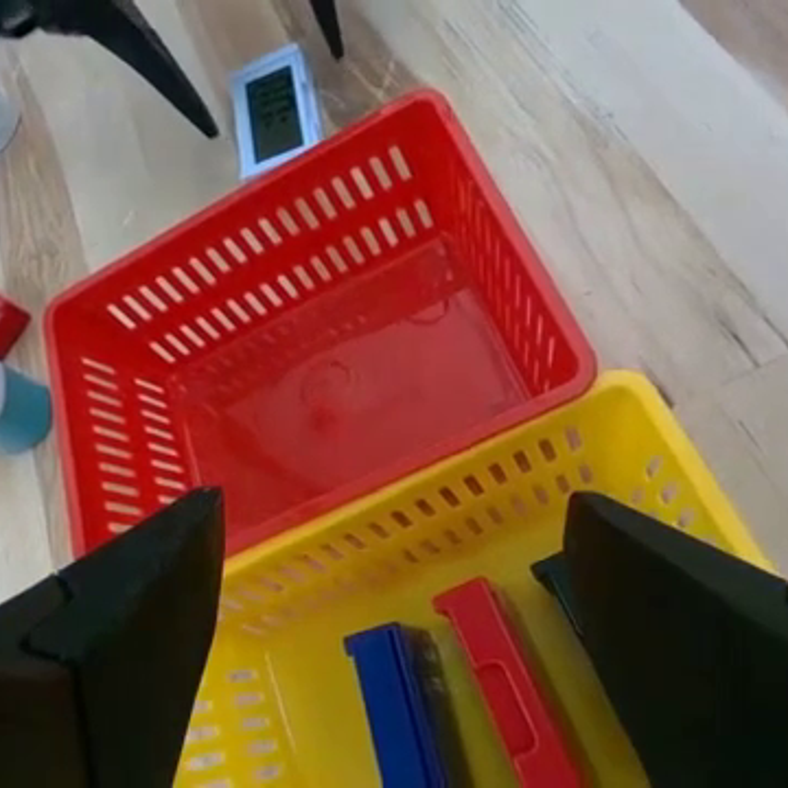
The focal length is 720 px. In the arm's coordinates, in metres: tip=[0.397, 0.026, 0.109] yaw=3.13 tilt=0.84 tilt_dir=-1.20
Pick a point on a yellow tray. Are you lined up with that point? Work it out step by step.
Yellow tray: pixel (659, 469)
Going straight down, the gripper lands at: (504, 593)
Offset right in the picture ≈ 0.041 m
Offset up in the picture ≈ 0.025 m
Picture right, in the arm's axes = (cos(yaw), sin(yaw)) = (cos(3.13), sin(3.13)) = (-1.000, 0.012)
Picture up, in the arm's axes = (-sin(yaw), cos(yaw)) = (-0.012, -1.000)
Move = offset right × picture right + offset up × picture up = 0.041 × (-1.000, 0.012) + 0.025 × (-0.012, -1.000) = (-0.041, -0.025) m
New position = tip + move = (0.397, 0.026) + (-0.041, -0.025) = (0.356, 0.001) m
Length of the move = √((-0.041)² + (-0.025)²) = 0.048 m
Lined up (within 0.02 m)? 0.048 ≥ 0.02, so no
